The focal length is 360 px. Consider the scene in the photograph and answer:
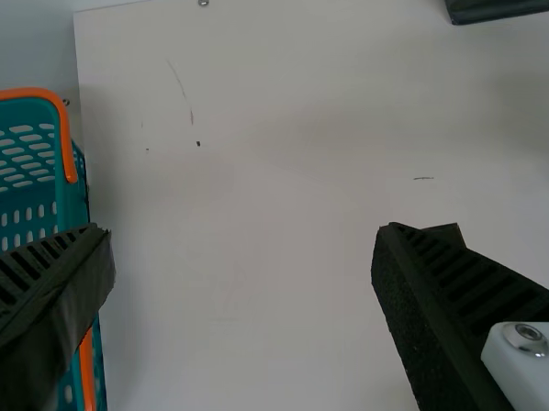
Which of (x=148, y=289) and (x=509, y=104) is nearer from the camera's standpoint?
(x=148, y=289)

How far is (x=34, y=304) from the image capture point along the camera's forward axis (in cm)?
7.5

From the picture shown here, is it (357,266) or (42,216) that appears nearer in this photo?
(357,266)

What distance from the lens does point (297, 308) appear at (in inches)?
14.00

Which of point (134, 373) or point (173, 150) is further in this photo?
point (173, 150)

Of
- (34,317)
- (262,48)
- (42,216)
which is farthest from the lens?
(42,216)

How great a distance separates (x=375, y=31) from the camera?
460 millimetres

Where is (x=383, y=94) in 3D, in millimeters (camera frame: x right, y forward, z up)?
(131, 433, 134)

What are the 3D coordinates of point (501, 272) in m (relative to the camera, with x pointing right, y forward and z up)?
(0.054, 0.086, -0.016)

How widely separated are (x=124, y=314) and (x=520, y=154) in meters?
0.47

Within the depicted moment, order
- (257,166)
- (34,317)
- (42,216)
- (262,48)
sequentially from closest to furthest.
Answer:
1. (34,317)
2. (257,166)
3. (262,48)
4. (42,216)

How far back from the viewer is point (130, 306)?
35.1cm

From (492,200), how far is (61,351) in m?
0.43

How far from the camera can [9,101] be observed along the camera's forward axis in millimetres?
365

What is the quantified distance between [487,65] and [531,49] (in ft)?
0.21

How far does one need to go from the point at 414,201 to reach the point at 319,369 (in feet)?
0.66

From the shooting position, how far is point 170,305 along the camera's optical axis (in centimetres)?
35.3

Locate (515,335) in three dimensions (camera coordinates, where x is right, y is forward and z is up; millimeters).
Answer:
(44, 65, -24)

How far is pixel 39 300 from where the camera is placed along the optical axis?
7.6 centimetres

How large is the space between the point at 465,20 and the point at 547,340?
514 millimetres

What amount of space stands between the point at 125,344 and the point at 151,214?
0.429ft

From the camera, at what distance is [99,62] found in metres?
0.43

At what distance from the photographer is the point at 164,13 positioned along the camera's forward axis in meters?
0.46
